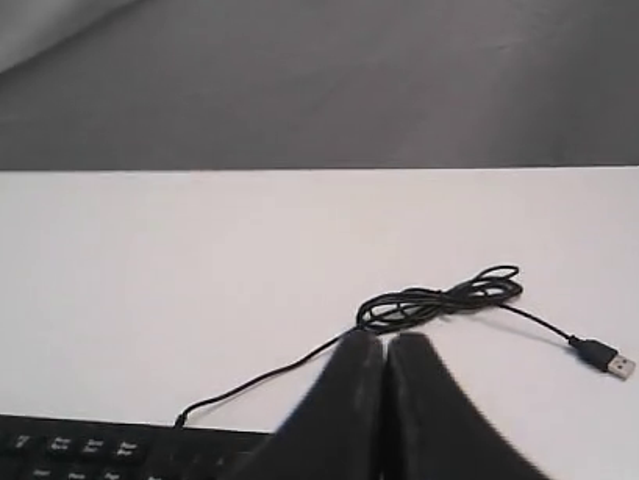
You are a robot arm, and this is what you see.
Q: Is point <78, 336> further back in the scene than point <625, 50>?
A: No
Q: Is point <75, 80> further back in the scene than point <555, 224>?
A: Yes
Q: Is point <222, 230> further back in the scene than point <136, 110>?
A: No
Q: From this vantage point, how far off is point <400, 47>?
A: About 105 cm from the camera.
